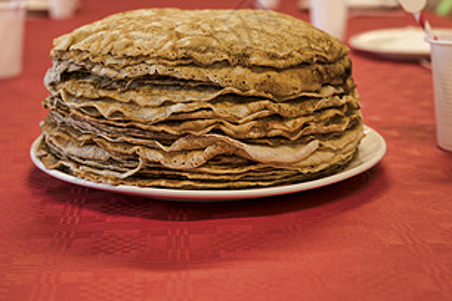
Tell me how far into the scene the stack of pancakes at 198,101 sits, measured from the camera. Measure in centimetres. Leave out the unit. 77.7
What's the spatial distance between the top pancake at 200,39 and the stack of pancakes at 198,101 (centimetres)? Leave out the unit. 5.0
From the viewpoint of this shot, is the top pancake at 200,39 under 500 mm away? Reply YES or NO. NO
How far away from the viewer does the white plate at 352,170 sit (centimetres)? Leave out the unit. 80.5
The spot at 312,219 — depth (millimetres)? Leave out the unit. 772
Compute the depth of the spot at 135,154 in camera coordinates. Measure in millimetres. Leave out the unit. 786
